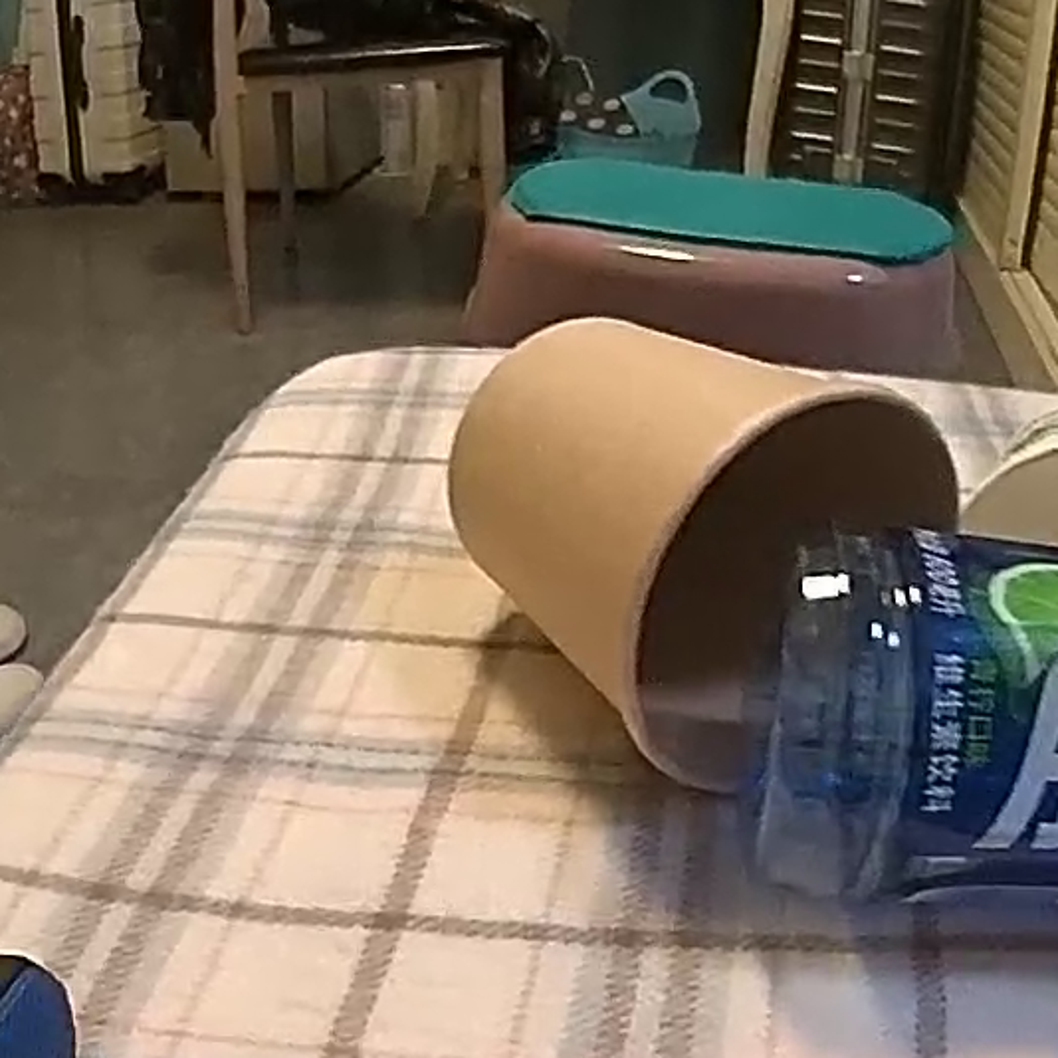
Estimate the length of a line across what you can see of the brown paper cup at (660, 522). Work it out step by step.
Real span ≈ 7.1 cm
Edge pixels: (558, 649), (786, 369)
Span in pixels = √((786 - 558)² + (649 - 369)²) = 361 px
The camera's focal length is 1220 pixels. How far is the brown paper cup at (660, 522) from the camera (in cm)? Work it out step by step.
Depth = focal length · real span / span in pixels = 1220 · 7.1 / 361 = 24.0 cm
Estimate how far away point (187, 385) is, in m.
1.696
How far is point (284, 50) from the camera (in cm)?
167.0
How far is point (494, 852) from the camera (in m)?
0.238
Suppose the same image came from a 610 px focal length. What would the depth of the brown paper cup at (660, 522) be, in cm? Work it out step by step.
Depth = focal length · real span / span in pixels = 610 · 7.1 / 361 = 12.0 cm
